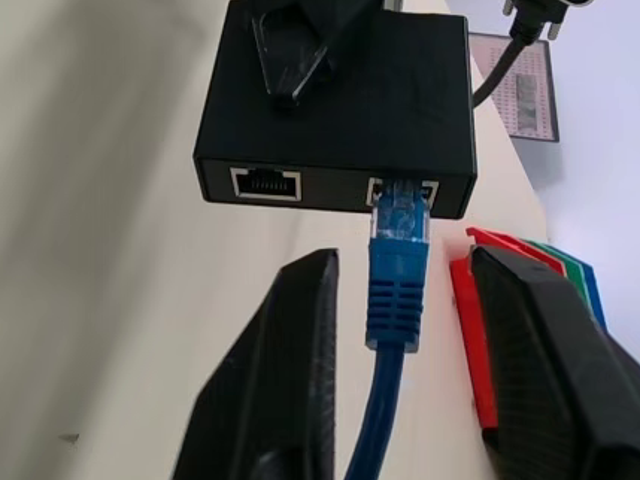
**Question:** How far off is the spot at (58, 316) from the box at (342, 117)? In m, please. Round it. Format: JSON
**Answer:** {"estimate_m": 0.13}

**Question:** Please give distance of the spot at (81, 81) from the spot at (191, 261). In m, please. Round it. Format: JSON
**Answer:** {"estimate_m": 0.08}

**Question:** how far away is the box at (342, 117) from the camera in this shot
In m, please. Round it. Format: JSON
**Answer:** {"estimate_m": 0.11}

**Question:** Depth check: is the spot at (327, 139) in front of the spot at (72, 9) from the camera's point of view? Format: JSON
**Answer:** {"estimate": true}

**Question:** From where this photo was taken, how far away is the spot at (81, 81)? In m, please. Round it. Format: JSON
**Answer:** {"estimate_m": 0.22}

**Question:** Say the depth of the spot at (151, 120). In m, please. Round it. Format: JSON
**Answer:** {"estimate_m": 0.25}

